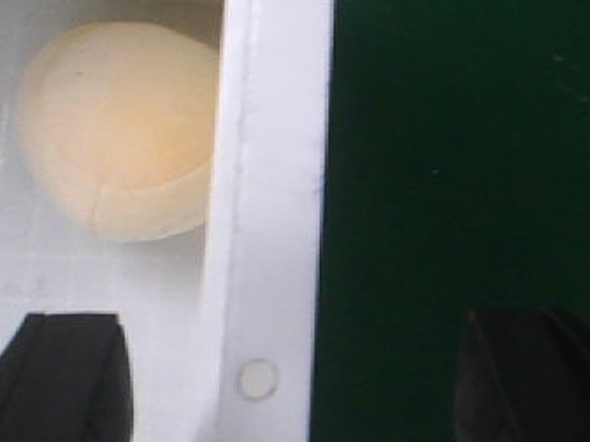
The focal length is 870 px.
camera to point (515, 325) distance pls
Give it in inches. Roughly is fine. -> 5 inches.
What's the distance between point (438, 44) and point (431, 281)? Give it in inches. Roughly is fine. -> 4 inches.
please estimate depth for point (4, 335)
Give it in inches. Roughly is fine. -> 14 inches.
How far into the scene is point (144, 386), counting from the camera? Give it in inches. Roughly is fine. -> 14 inches.
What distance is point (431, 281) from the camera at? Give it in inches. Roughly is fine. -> 15 inches.
